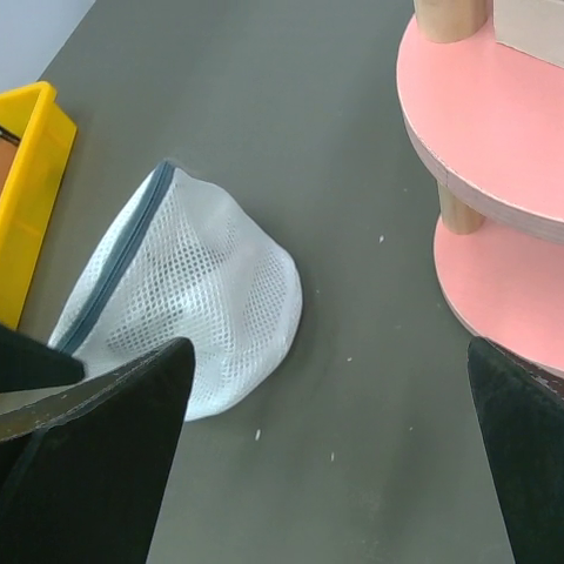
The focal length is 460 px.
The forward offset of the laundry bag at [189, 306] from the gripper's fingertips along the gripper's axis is 99mm.
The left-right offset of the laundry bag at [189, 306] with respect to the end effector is 93mm left.
